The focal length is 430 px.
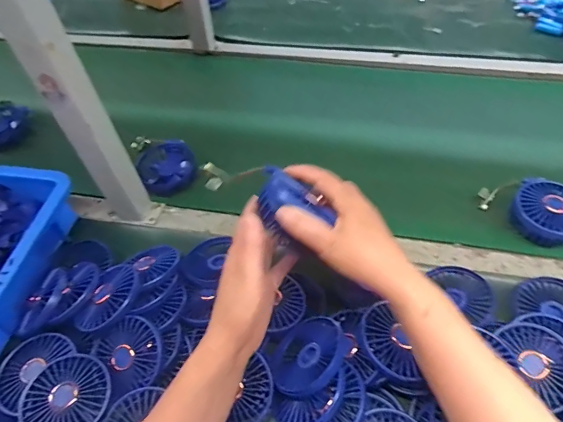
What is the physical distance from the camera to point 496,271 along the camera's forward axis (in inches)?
20.84

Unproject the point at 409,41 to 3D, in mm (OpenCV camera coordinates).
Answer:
(260, -345, 863)

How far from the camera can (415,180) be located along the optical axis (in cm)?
62.8

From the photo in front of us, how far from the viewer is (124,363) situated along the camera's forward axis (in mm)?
449

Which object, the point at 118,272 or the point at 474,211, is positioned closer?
the point at 118,272

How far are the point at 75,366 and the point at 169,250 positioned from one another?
16.6 cm

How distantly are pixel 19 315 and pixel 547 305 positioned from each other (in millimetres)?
616

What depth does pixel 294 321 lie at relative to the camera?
49.6 cm

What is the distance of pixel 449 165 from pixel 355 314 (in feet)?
0.91

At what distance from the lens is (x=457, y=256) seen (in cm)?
54.8

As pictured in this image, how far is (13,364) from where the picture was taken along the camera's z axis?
0.46 m

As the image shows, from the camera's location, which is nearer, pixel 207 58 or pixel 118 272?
pixel 118 272

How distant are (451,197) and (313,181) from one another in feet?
1.01

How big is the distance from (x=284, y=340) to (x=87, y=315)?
0.22m

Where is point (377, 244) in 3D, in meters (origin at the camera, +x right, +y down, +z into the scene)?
(0.079, 0.027, 0.350)

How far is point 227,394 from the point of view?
0.37 m

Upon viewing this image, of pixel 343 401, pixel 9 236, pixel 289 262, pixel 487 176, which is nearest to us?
pixel 343 401

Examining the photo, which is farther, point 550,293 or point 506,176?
point 506,176

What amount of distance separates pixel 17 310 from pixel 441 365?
470 mm

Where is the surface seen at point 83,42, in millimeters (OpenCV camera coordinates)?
(-377, -321, 809)

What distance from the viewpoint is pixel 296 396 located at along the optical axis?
41.8 centimetres

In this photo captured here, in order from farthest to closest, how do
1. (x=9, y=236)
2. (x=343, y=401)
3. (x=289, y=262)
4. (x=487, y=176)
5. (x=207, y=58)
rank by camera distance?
(x=207, y=58) → (x=487, y=176) → (x=9, y=236) → (x=289, y=262) → (x=343, y=401)

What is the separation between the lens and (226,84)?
841mm
